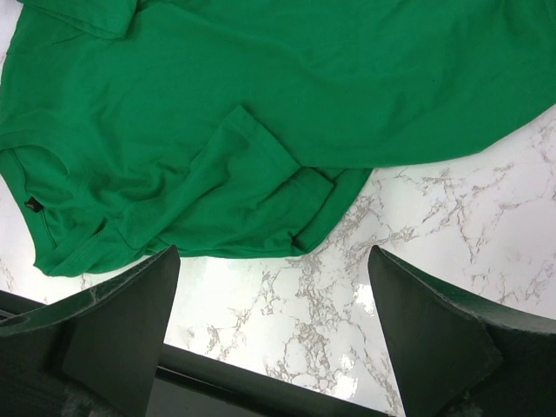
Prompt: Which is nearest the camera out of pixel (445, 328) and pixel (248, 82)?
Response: Pixel (445, 328)

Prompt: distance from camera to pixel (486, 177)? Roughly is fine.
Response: Approx. 30 cm

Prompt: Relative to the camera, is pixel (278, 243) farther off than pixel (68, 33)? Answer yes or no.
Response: No

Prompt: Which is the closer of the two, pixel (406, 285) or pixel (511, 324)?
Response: Pixel (511, 324)

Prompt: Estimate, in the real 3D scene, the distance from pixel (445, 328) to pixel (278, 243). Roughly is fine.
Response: Approx. 23 cm

